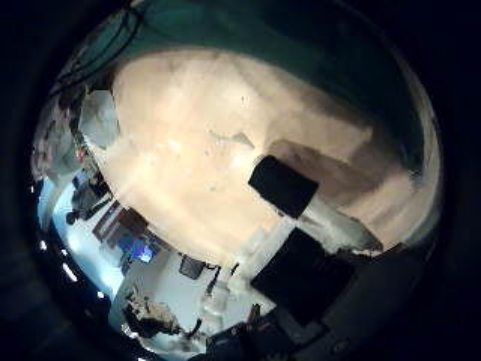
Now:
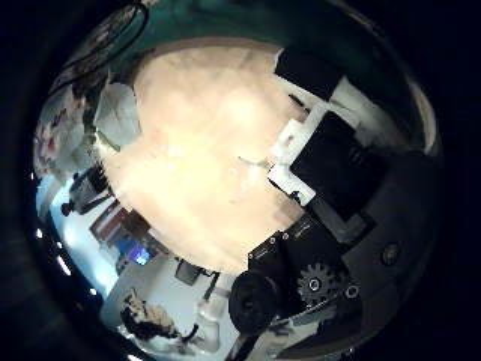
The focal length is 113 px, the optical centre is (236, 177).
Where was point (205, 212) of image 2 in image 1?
[191, 205]
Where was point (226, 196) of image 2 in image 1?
[206, 186]
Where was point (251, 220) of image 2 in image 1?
[237, 211]
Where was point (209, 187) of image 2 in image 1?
[189, 177]
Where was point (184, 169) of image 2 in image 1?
[163, 160]
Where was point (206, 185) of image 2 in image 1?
[186, 176]
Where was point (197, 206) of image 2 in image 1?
[183, 199]
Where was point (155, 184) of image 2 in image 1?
[143, 179]
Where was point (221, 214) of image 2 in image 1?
[206, 206]
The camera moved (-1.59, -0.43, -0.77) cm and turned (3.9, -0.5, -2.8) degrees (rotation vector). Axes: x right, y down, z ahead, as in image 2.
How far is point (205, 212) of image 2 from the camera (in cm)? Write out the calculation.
Match in image 1: (191, 205)
Lens distortion: small
With the camera's turn undone = (191, 205) rotated by (-3.9, 0.5, 2.8) degrees = (190, 211)
Disparity in x = 190 - 205 = -15 px
Pixels from centre = 190 - 236 = -46 px
Depth = (focal length * move right - pixels from centre * move ahead) / disparity = (113 * (-1.59) - (-46) * (-0.77)) / (-15) = (-179.67 - 35.42) / (-15) = -215.09 / (-15) = 14.3 cm
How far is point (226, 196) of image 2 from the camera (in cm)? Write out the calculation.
Match in image 1: (206, 186)
Lens distortion: small
With the camera's turn undone = (206, 186) rotated by (-3.9, 0.5, 2.8) degrees = (206, 192)
Disparity in x = 206 - 226 = -20 px
Pixels from centre = 206 - 236 = -30 px
Depth = (focal length * move right - pixels from centre * move ahead) / disparity = (113 * (-1.59) - (-30) * (-0.77)) / (-20) = (-179.67 - 23.1) / (-20) = -202.77 / (-20) = 10.1 cm
